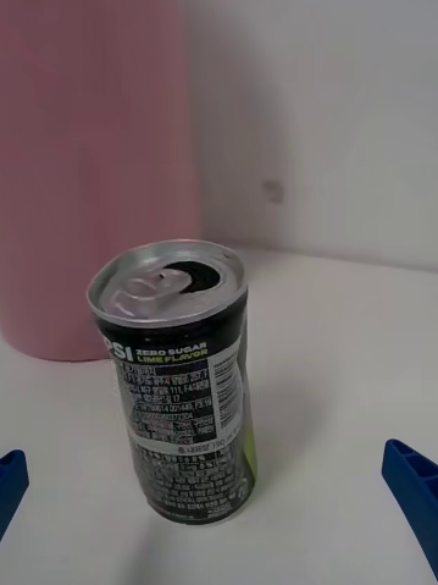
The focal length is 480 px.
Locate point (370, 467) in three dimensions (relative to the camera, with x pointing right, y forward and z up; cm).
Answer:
(6.6, 20.8, -7.7)

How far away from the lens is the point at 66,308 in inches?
10.62

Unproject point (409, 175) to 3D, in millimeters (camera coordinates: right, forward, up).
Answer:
(126, 328, 77)

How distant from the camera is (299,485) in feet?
0.664

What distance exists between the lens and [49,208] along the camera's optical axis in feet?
0.785

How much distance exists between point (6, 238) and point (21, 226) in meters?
0.013

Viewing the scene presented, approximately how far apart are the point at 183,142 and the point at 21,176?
0.094 m

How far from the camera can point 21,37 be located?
20.0cm

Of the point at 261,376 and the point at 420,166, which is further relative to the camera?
the point at 420,166

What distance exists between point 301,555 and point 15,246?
0.201 m

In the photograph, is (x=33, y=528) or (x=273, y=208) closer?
(x=33, y=528)

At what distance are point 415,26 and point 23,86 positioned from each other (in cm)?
22.0

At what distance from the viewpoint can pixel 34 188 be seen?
0.233 meters

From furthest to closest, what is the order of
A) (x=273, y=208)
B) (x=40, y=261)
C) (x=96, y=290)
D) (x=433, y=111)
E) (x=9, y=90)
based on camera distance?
(x=273, y=208) → (x=433, y=111) → (x=40, y=261) → (x=9, y=90) → (x=96, y=290)

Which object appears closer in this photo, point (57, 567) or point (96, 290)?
point (96, 290)

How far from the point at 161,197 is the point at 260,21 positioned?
14.2 centimetres

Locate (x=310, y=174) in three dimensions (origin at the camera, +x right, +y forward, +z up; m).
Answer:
(0.066, 0.356, 0.085)

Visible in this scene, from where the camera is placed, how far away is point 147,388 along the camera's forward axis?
5.80 inches

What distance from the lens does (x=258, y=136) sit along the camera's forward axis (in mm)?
358

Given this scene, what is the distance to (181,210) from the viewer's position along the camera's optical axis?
0.289 m

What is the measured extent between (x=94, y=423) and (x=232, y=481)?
0.312ft

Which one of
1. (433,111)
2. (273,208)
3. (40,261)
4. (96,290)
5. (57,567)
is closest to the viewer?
(96,290)

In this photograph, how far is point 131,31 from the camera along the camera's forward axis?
0.727 feet
